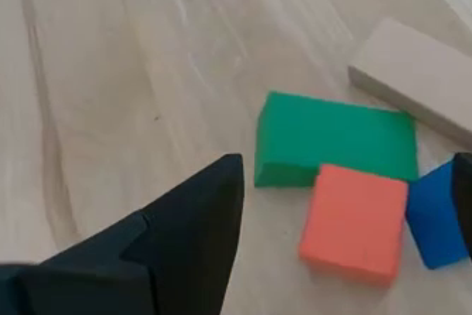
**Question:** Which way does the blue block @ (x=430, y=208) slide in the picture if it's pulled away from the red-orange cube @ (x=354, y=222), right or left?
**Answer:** Right.

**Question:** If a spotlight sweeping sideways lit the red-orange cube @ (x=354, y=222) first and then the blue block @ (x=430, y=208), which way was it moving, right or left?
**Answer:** Right.

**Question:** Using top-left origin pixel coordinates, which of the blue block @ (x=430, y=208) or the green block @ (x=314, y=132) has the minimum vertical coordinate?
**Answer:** The green block.

